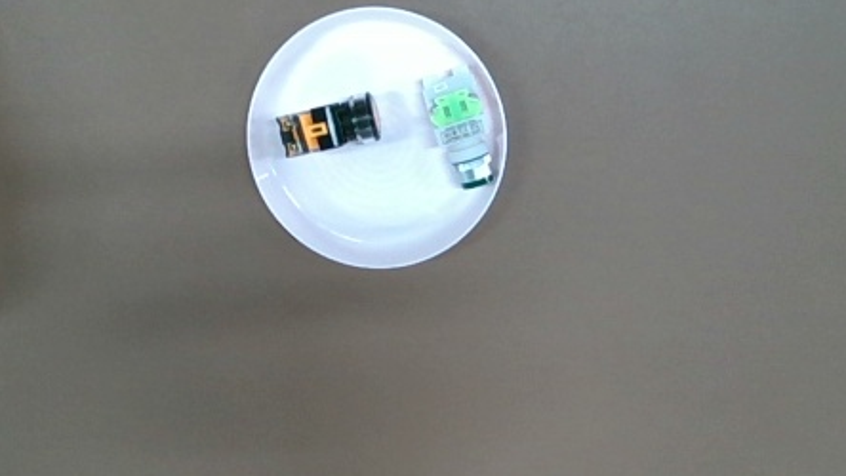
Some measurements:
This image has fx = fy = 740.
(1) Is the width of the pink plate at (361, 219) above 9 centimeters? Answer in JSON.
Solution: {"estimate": true}
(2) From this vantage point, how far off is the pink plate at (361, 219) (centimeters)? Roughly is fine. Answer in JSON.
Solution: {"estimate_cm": 55}
